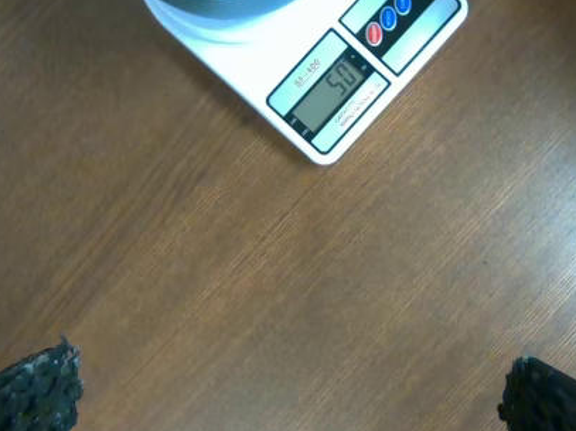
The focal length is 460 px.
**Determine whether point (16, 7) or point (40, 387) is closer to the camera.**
point (40, 387)

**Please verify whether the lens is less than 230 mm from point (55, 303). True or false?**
false

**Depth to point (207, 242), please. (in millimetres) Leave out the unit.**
326

